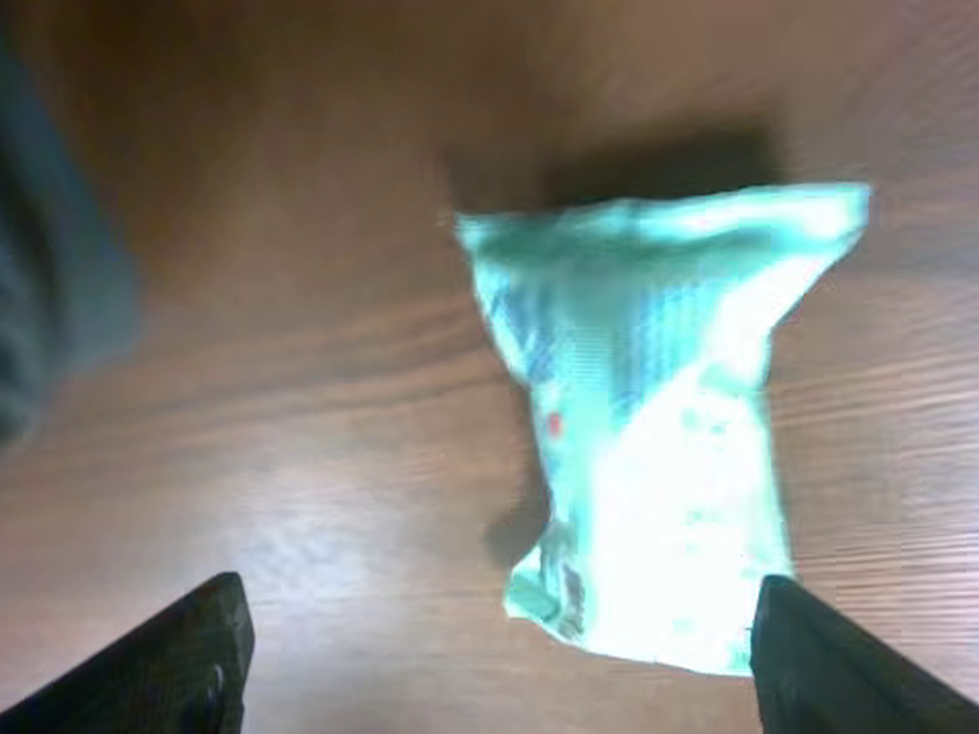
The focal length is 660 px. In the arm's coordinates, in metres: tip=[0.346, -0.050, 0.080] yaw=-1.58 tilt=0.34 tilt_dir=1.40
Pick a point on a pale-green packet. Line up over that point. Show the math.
Pale-green packet: pixel (661, 469)
Where the gripper would land: (587, 444)
Error right in the image ≈ 0.016 m
Error up in the image ≈ -0.004 m
Image right, in the arm's axes = (cos(yaw), sin(yaw)) = (cos(-1.58), sin(-1.58)) = (-0.009, -1.000)
Image up, in the arm's axes = (-sin(yaw), cos(yaw)) = (1.000, -0.009)
Move = error right * image right + error up * image up = 0.016 * (-0.009, -1.000) + (-0.004) * (1.000, -0.009) = (-0.004, -0.016) m
New position = tip + move = (0.346, -0.050) + (-0.004, -0.016) = (0.342, -0.066) m
Length of the move = sqrt((-0.004)^2 + (-0.016)^2) = 0.016 m
Lined up before the move (within 0.02 m)? 0.016 < 0.02, so yes
